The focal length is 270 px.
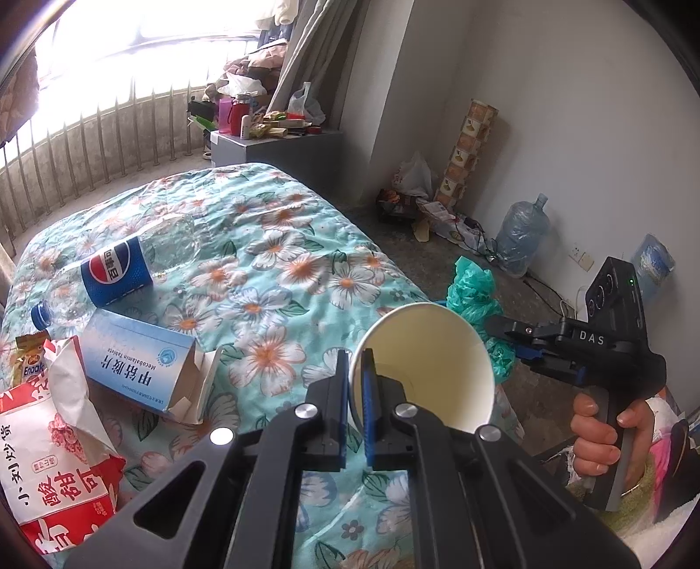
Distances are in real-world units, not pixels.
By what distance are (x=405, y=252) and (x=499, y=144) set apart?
930mm

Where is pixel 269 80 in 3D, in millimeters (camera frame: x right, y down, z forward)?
(-465, -1235, 1140)

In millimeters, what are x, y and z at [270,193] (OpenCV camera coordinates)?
(-122, -155, 379)

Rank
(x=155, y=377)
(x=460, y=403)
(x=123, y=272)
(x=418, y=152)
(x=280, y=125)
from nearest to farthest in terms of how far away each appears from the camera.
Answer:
(x=460, y=403)
(x=155, y=377)
(x=123, y=272)
(x=280, y=125)
(x=418, y=152)

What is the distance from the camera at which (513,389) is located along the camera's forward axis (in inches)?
33.02

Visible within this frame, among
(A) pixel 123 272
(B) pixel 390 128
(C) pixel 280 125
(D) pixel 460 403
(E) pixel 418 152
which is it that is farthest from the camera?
(E) pixel 418 152

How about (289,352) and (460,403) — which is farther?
(289,352)

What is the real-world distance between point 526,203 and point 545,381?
92.3 centimetres

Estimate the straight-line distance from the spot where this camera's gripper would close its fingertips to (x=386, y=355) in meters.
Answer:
0.02

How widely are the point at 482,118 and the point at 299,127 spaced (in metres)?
0.93

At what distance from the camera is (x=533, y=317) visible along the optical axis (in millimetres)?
1133

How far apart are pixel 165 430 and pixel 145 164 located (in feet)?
7.40

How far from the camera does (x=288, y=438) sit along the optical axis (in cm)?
6.6

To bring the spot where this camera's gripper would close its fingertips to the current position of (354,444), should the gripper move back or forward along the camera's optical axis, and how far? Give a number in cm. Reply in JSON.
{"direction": "forward", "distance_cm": 5.9}

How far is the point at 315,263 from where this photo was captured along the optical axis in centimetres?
30.5

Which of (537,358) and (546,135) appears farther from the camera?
(546,135)

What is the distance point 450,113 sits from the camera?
1.33 m

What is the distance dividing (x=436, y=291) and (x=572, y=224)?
99.7 cm

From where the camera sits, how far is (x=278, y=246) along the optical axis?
314mm

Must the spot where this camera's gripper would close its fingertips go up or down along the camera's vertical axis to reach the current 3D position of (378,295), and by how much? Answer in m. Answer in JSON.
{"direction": "up", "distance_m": 0.034}

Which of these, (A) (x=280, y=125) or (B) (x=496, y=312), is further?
(A) (x=280, y=125)

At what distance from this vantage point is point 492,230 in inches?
59.43

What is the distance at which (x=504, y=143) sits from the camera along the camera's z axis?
120.6 centimetres

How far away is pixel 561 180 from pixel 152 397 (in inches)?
69.63

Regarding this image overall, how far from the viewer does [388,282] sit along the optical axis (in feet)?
1.02

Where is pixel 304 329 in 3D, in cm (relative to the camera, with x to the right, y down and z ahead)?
(-4.2, 3.2, 24.7)

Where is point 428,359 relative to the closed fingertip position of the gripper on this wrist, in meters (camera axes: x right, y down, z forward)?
(0.043, 0.000, 0.008)
